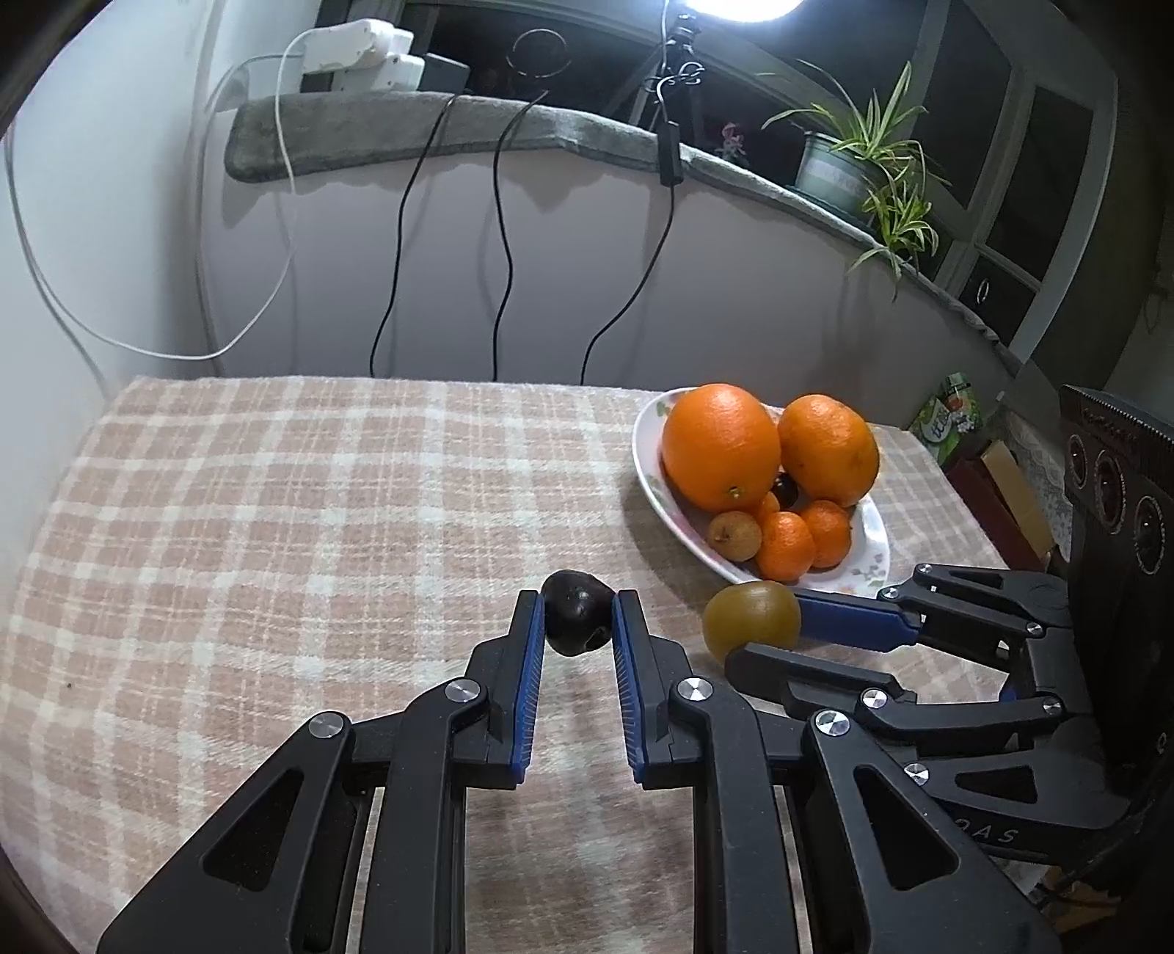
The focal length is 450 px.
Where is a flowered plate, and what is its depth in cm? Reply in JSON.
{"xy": [874, 544], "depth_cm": 23.9}
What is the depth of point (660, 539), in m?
0.238
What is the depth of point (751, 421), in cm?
21.3
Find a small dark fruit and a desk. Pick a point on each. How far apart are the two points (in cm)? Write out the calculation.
Small dark fruit: pixel (577, 611), depth ≈ 12.1 cm
Desk: pixel (294, 514), depth ≈ 18.5 cm
Offset across the image ≈ 13.7 cm
Depth offset = 18.5 − 12.1 = 6.4 cm
Total distance = √(offset across the image² + depth offset²) = √(13.7² + 6.4²) = 15.1 cm
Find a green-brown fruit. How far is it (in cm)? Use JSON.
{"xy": [750, 618], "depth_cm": 12.8}
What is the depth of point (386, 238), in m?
0.349
